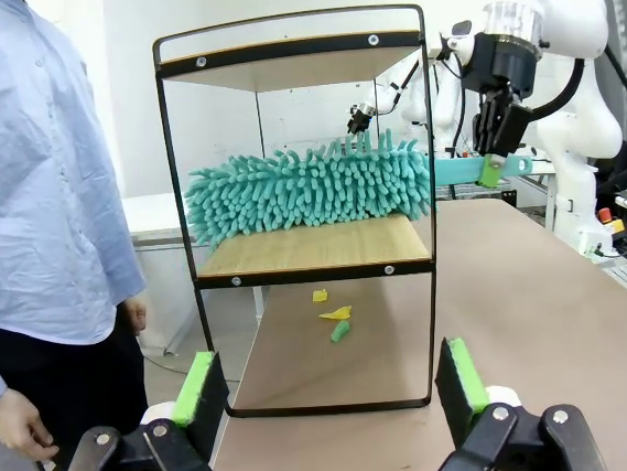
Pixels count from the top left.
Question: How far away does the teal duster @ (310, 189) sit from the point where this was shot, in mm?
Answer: about 412 mm

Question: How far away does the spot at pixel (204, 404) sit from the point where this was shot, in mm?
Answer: about 116 mm

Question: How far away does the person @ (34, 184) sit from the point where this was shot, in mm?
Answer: about 398 mm

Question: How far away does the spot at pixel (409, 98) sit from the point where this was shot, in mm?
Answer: about 2666 mm

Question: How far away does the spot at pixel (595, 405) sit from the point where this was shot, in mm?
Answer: about 306 mm

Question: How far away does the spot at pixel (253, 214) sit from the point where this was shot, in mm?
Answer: about 408 mm

